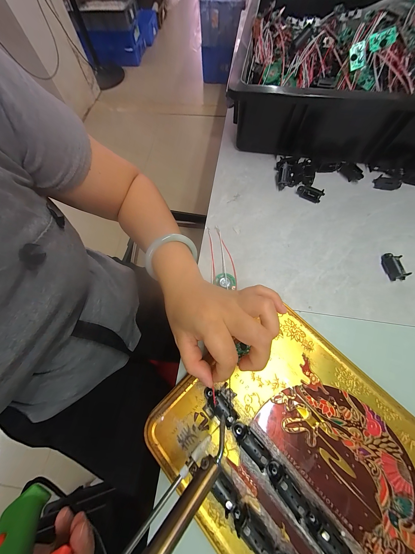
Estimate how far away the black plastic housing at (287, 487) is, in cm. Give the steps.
Opposite edges: (269, 463), (305, 516)
Real size ~ 5.1 cm
Size in pixels = sqrt((305 - 269)**2 + (516 - 463)**2) = 64 px
Focal length ~ 200 px
Distance from the camera = focal length * real size / size in pixels = 200 * 5.1 / 64 = 15.9 cm
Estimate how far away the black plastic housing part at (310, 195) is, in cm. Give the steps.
Opposite edges: (297, 187), (323, 195)
Real size ~ 4.0 cm
Size in pixels = sqrt((323 - 297)**2 + (195 - 187)**2) = 27 px
Distance from the camera = focal length * real size / size in pixels = 200 * 4.0 / 27 = 29.6 cm
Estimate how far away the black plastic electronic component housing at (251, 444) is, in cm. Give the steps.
Opposite edges: (233, 424), (268, 464)
Real size ~ 4.6 cm
Size in pixels = sqrt((268 - 233)**2 + (464 - 424)**2) = 53 px
Distance from the camera = focal length * real size / size in pixels = 200 * 4.6 / 53 = 17.4 cm
